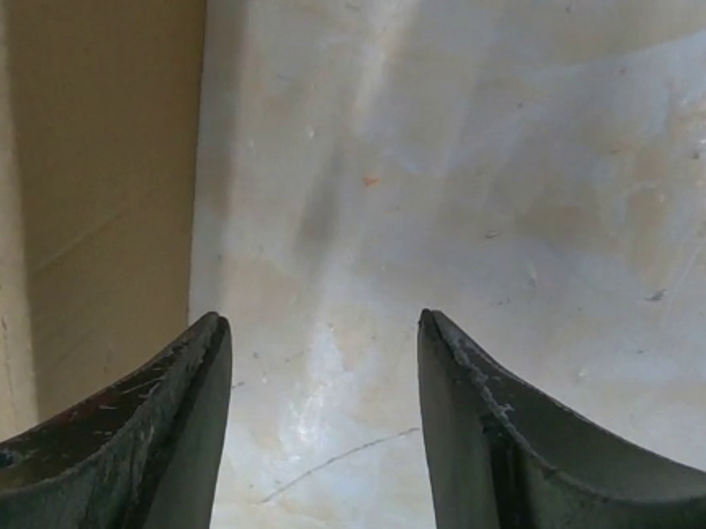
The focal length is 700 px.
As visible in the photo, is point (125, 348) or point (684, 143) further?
point (125, 348)

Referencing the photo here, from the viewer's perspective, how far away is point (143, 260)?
0.16 m

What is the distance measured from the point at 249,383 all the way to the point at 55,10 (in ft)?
0.41

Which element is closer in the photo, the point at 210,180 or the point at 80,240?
the point at 80,240

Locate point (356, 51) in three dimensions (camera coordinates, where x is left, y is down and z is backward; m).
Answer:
(-0.001, -0.045, -0.144)

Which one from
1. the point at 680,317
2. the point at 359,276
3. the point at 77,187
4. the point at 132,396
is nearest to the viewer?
the point at 132,396

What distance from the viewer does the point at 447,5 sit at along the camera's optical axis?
0.13 metres

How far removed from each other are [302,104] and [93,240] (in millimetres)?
53

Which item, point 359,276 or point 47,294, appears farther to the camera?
point 359,276

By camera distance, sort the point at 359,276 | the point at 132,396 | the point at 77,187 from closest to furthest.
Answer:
the point at 132,396 < the point at 77,187 < the point at 359,276

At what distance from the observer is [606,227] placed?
0.15 m

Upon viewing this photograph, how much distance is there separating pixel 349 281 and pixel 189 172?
47mm

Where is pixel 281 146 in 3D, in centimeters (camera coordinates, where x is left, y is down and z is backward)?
(1.7, -2.7, -16.1)

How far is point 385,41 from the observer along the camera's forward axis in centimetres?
14.1

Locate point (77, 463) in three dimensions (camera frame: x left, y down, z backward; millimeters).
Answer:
(29, 21, -73)

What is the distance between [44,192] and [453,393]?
76 millimetres

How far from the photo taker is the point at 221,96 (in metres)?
0.16

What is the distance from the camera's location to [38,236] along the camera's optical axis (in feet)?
0.40

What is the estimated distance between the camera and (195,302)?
0.639 ft

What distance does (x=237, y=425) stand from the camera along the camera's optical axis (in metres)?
0.21

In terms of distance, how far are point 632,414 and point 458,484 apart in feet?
0.26

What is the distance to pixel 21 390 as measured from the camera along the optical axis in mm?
136

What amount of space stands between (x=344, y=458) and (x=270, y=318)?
4.9 cm
